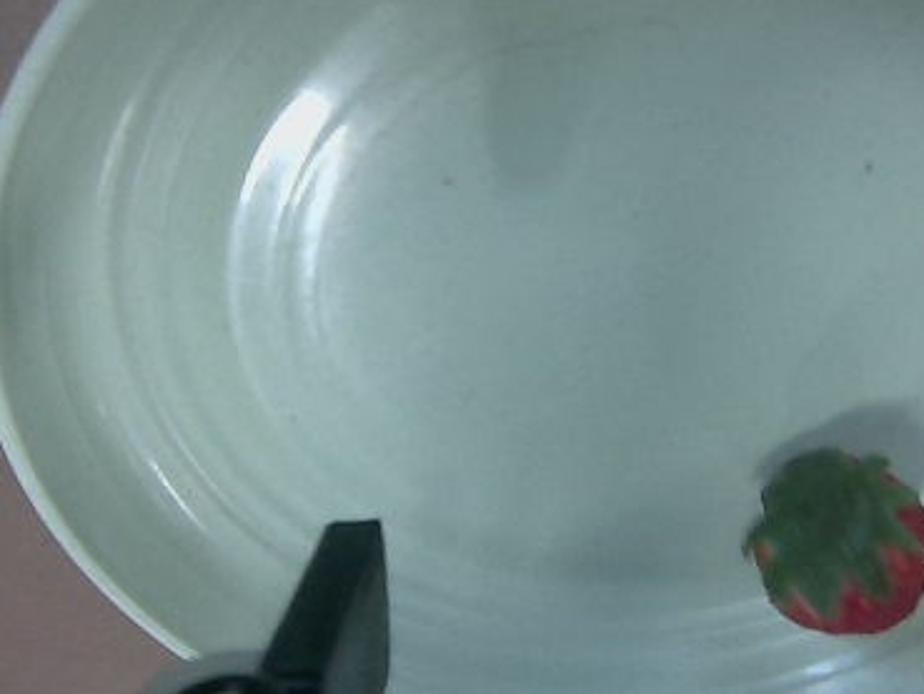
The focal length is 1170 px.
In which vertical direction, as seen in the image, should the gripper move to get farther from the plate at pixel (622, 103)?
down
If the robot's other arm moved the strawberry at pixel (840, 547) into line with this gripper, toward which side of the image would it move it?
left
Given that the plate at pixel (622, 103) won't move, must the strawberry at pixel (840, 547) go left or right to reach it?
left
in the photo, does the plate at pixel (622, 103) have to go down or up to get to the strawberry at pixel (840, 547)?
down
